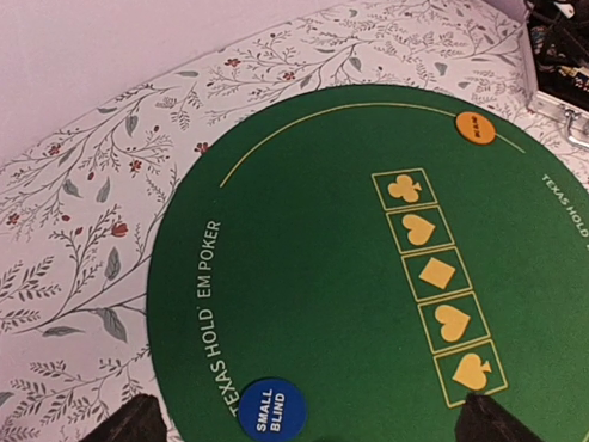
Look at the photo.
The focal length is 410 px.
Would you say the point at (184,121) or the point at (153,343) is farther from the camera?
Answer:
The point at (184,121).
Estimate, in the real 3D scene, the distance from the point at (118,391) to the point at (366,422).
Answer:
Around 186 mm, point to point.
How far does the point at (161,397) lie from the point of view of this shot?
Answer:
Approximately 272 mm.
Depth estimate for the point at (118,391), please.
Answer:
The camera is 273 mm from the point at (118,391).
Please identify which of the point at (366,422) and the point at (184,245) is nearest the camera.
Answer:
Pretty sure it's the point at (366,422).
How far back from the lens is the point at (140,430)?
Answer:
Looks like 82 mm.
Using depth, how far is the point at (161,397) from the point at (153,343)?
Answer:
That's roughly 43 mm.
